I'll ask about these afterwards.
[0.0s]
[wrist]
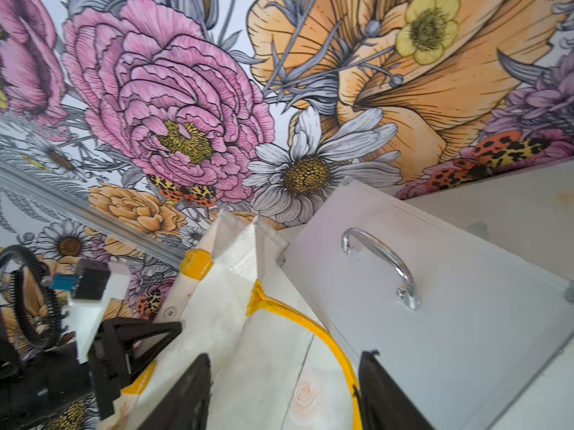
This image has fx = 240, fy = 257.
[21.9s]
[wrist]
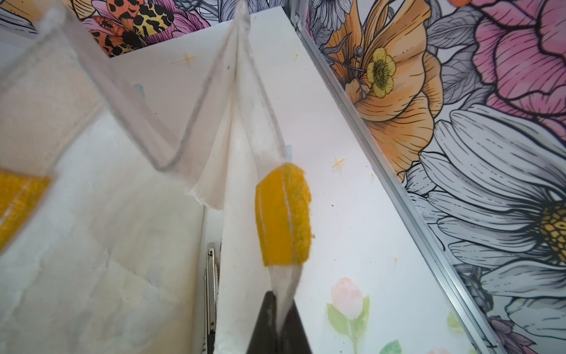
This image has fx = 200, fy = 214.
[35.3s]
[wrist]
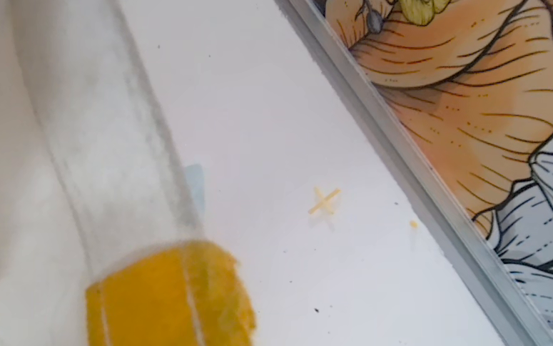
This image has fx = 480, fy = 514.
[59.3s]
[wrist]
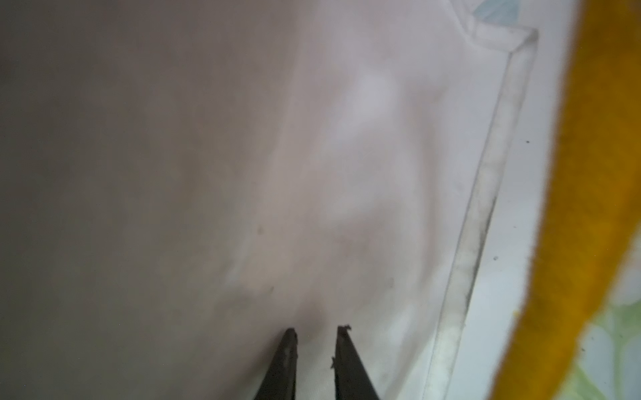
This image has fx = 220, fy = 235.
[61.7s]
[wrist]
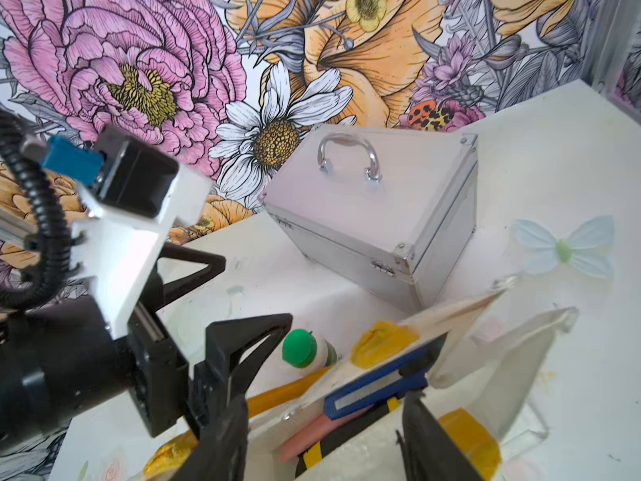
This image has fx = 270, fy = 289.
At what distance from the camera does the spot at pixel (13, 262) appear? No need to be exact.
63 centimetres
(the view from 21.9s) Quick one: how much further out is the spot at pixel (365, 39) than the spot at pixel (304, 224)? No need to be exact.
25 centimetres
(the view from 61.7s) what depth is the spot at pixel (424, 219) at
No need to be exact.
28 centimetres
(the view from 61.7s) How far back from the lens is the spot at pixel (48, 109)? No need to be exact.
48 centimetres
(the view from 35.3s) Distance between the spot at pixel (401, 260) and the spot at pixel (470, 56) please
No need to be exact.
12 centimetres
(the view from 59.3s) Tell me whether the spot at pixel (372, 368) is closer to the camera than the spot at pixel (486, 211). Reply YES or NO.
YES
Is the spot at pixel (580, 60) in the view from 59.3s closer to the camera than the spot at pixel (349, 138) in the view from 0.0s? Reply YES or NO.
YES
